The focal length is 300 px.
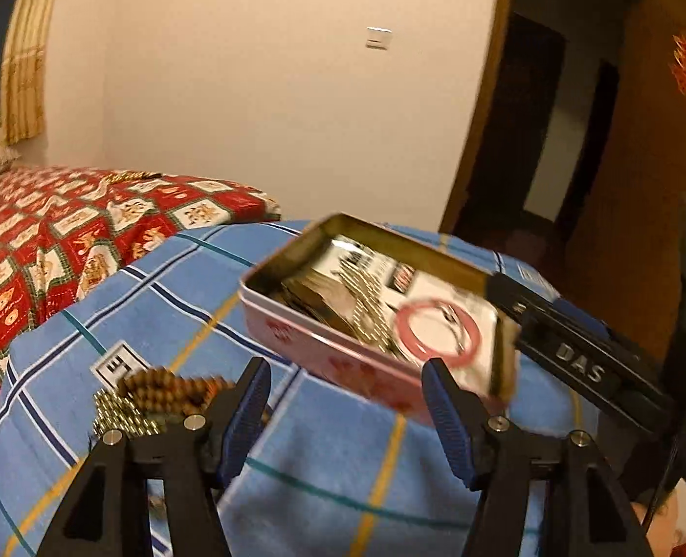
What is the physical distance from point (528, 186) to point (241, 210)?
2.877 meters

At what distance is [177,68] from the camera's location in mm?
1078

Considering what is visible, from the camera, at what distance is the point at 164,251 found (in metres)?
0.262

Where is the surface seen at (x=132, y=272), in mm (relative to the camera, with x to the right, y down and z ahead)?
(-194, -7, 228)

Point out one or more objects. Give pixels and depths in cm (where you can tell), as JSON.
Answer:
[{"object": "red patterned cover", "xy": [24, 252]}, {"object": "pink tin box", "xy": [322, 345], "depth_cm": 18.0}, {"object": "wooden door", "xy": [660, 144]}, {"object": "pink bangle", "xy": [437, 332]}, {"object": "pearl necklace", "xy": [366, 301]}, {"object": "blue plaid cloth", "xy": [146, 320], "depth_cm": 19.7}]

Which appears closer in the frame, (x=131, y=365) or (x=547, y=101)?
(x=131, y=365)

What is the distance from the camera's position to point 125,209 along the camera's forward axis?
34.3 centimetres

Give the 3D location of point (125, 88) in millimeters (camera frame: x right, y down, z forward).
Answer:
(-1278, -1131, 1148)

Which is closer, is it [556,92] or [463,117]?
[463,117]

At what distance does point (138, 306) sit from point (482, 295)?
1.027ft

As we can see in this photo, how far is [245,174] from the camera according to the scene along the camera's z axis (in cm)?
136.6

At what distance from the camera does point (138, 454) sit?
0.059 m

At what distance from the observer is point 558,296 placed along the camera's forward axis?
319 mm

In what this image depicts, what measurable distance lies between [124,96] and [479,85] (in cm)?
187.8

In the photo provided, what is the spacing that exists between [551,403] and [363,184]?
3.990 ft

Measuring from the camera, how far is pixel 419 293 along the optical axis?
0.936 feet

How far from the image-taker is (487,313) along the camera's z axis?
10.71 inches

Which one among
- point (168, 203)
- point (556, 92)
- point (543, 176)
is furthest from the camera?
point (543, 176)
